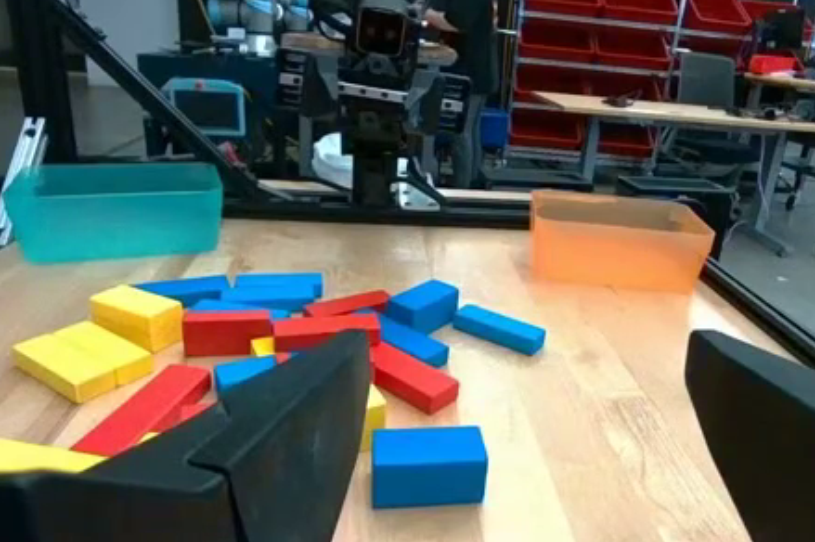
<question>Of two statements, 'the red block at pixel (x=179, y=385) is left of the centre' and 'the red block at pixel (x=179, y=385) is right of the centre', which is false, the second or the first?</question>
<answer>The second</answer>
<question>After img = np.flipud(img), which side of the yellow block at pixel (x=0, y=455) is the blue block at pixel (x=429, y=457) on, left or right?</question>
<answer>Right</answer>
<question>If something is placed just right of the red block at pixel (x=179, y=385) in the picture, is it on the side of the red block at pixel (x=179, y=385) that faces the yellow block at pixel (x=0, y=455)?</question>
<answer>No</answer>
